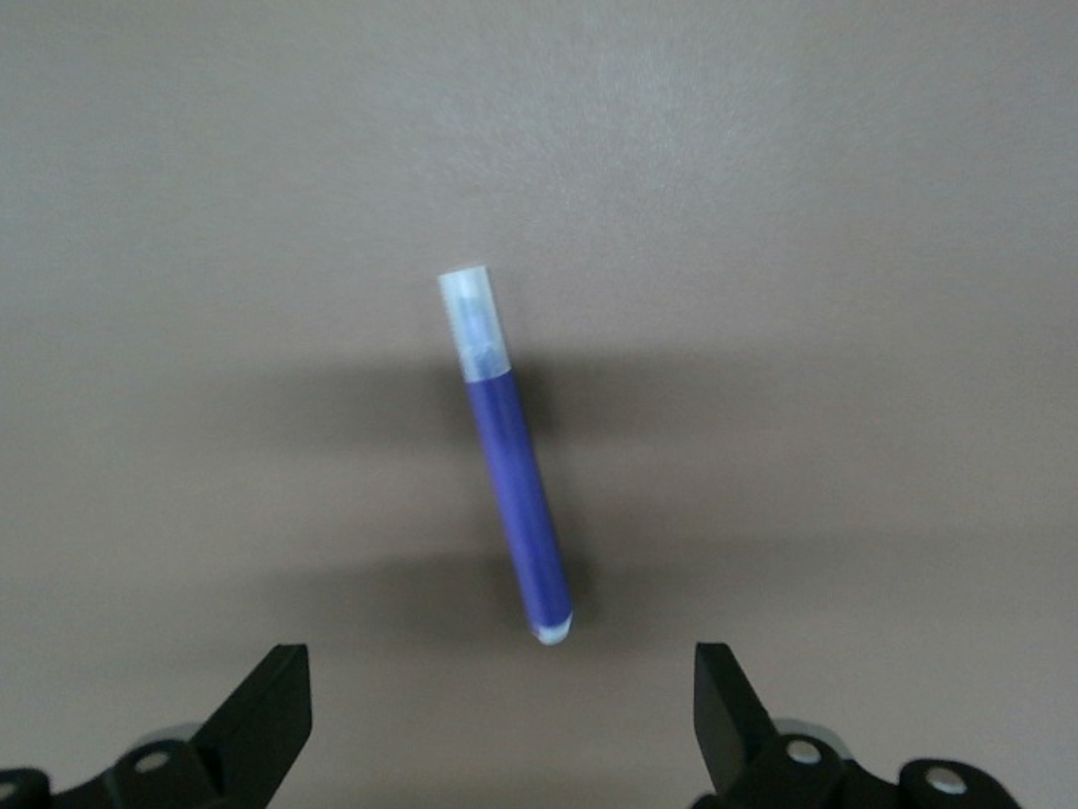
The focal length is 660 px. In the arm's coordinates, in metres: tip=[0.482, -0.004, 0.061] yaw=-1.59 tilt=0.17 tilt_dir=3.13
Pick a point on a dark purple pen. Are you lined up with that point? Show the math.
Dark purple pen: at (514, 489)
Where the gripper would land: (514, 546)
Gap right in the picture: about 0.001 m
Gap up in the picture: about 0.021 m
Picture right, in the arm's axes = (cos(yaw), sin(yaw)) = (cos(-1.59), sin(-1.59)) = (-0.019, -1.000)
Picture up, in the arm's axes = (-sin(yaw), cos(yaw)) = (1.000, -0.019)
Move = gap right * picture right + gap up * picture up = 0.001 * (-0.019, -1.000) + 0.021 * (1.000, -0.019) = (0.021, -0.001) m
Target = tip + move = (0.482, -0.004) + (0.021, -0.001) = (0.503, -0.005) m
Distance to move = sqrt(0.021^2 + (-0.001)^2) = 0.021 m
Lined up (within 0.02 m)? 0.021 >= 0.02, so no
